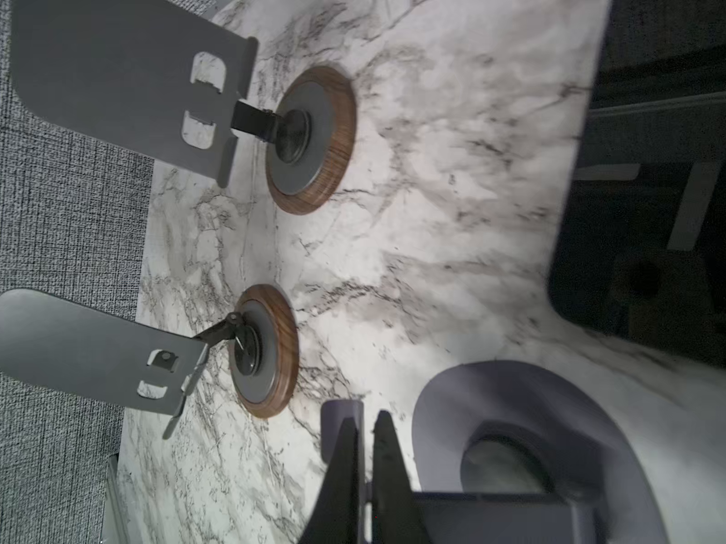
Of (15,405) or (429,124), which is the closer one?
(429,124)

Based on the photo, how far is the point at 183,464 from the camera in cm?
33.9

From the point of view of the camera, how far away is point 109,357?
6.64 inches

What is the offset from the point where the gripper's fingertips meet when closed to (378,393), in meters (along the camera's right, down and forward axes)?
(0.012, 0.012, 0.066)

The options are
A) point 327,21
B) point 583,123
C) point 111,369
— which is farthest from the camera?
point 327,21

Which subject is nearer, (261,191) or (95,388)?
(95,388)

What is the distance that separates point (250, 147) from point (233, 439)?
0.790 ft

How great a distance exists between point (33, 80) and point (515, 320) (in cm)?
23.2

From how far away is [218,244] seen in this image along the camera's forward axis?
30.2cm

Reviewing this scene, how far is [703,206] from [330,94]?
0.17 metres

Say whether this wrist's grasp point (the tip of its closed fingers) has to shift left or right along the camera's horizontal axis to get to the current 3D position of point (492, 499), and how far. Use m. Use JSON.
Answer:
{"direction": "right", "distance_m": 0.041}

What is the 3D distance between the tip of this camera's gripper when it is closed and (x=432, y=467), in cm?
6.6

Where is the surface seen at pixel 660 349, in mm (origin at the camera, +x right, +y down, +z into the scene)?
(86, 21, 91)

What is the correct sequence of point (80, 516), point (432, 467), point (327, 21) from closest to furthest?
point (432, 467), point (327, 21), point (80, 516)

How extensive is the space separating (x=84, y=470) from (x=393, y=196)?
0.79 metres

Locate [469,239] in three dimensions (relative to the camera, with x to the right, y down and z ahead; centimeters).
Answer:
(4.6, -1.3, 13.3)

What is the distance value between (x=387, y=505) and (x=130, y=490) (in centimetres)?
62.3

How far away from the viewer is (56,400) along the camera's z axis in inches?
20.59

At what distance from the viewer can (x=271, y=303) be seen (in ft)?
0.72

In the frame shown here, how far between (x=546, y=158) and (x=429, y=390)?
10.2 cm

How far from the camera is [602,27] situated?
0.341ft

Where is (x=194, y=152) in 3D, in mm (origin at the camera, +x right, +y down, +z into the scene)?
(-90, -60, 159)

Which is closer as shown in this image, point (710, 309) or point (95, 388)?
point (710, 309)

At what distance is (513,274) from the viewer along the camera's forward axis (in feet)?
0.40

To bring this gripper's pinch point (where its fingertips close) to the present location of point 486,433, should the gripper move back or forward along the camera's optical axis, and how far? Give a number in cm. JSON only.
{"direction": "forward", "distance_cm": 2.7}

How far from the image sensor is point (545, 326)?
0.11 m

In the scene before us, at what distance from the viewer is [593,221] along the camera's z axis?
0.10 metres
